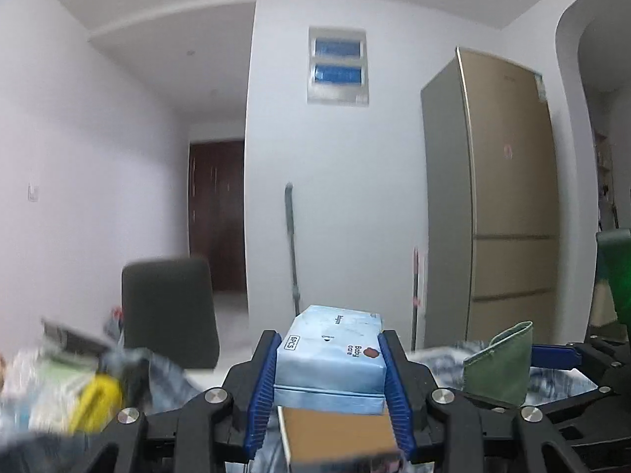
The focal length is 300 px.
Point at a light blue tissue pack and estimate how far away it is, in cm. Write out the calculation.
Location: (330, 362)
Edge pixels: (277, 354), (385, 363)
Size in pixels = √((385 - 277)² + (363 - 354)²) = 108 px
Physical size ≈ 3.8 cm
Depth = focal length × physical size / size in pixels = 300 × 3.8 / 108 = 10.6 cm
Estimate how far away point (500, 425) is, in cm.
6.5
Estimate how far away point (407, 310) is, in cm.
162.6
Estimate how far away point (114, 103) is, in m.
1.82
